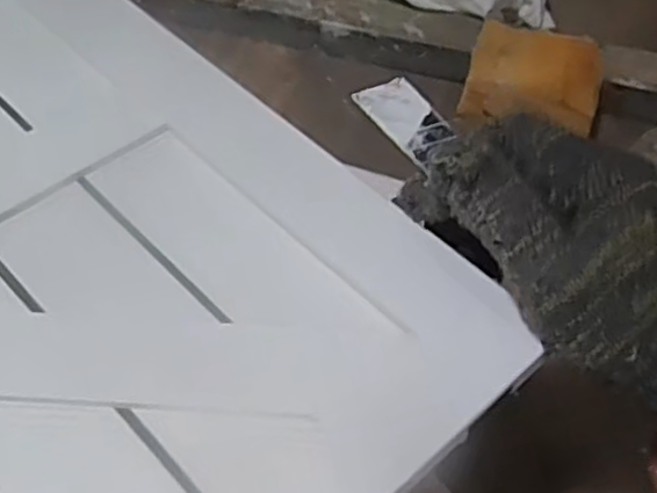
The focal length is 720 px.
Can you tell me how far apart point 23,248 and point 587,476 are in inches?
14.06

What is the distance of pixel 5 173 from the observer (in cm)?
31.5

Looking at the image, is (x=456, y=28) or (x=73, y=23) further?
(x=456, y=28)

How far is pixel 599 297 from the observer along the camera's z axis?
23.5 centimetres

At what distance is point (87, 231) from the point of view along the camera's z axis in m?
0.297

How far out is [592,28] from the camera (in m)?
0.779

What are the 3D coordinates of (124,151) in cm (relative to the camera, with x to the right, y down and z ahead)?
(-9.0, -4.1, 32.7)

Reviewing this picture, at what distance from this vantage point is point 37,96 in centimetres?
34.8

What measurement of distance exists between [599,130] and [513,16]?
0.533 feet

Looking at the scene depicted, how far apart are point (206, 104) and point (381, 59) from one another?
0.411 m

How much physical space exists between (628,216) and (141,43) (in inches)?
9.88

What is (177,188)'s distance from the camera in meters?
0.315

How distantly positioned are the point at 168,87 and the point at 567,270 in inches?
8.16

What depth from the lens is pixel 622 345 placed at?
0.773ft

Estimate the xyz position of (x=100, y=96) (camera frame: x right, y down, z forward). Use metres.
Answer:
(-0.107, -0.069, 0.348)

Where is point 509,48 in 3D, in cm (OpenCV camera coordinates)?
(15.3, -16.6, 63.2)

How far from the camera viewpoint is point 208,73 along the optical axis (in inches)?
13.93

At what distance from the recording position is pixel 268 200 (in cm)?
31.1

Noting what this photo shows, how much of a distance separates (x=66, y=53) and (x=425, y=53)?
413 mm
